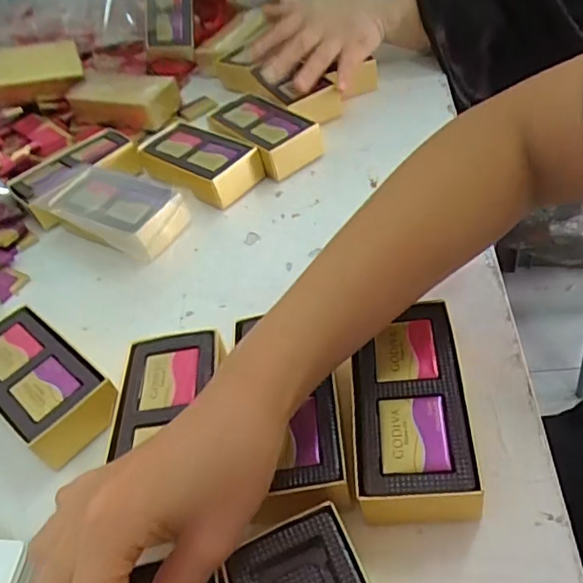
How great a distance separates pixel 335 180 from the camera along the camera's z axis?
0.48m

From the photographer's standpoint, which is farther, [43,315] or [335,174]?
[335,174]

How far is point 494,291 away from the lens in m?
0.35

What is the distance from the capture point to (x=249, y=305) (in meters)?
0.39

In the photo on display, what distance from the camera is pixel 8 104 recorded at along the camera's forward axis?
0.66 metres

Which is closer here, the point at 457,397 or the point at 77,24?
the point at 457,397

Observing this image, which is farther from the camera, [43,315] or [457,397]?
[43,315]

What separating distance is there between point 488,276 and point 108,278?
0.29 m

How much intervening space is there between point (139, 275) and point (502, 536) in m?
0.31

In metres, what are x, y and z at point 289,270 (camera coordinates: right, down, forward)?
(-0.001, -0.016, 0.403)

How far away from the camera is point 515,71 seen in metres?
0.59

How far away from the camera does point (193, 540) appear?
0.20m

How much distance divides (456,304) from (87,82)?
0.53 meters

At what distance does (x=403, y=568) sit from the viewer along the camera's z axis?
0.24 metres

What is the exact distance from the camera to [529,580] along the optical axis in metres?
0.23

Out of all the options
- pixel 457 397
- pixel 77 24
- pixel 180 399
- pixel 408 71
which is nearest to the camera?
pixel 457 397

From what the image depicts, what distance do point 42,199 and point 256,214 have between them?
18.7 centimetres

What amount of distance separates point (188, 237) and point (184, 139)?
0.12 metres

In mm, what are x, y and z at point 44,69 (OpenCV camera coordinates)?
(-295, -265, 664)

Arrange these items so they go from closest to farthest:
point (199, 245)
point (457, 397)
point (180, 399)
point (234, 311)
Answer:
point (457, 397), point (180, 399), point (234, 311), point (199, 245)

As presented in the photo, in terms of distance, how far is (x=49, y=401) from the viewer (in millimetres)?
320

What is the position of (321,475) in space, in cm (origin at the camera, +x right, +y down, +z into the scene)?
(1.4, 8.6, 25.1)

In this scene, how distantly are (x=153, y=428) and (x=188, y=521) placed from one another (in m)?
0.10
